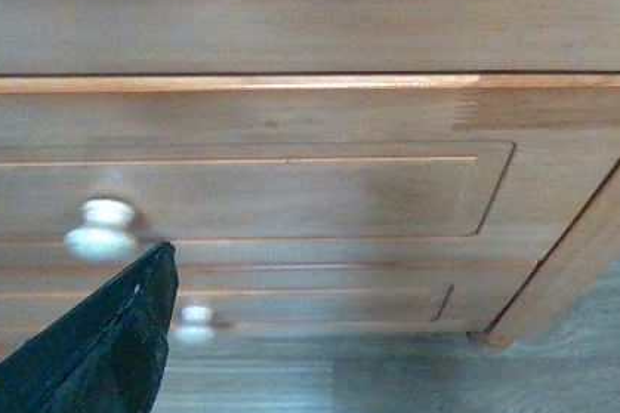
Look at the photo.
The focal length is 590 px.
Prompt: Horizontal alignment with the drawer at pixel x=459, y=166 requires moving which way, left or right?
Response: Easy: right.

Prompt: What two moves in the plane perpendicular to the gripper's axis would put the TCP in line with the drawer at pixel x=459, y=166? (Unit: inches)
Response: You'd move 1.0in to the right and 1.7in down.

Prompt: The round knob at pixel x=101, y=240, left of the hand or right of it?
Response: Left!

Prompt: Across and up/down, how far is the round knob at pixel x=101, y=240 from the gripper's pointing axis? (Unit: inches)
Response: Go 3.9in to the left and 2.7in down.

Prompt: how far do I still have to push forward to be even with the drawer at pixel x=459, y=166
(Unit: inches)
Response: The drawer at pixel x=459, y=166: 3.6in.

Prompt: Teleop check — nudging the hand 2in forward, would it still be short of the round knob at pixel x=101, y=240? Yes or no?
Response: Yes

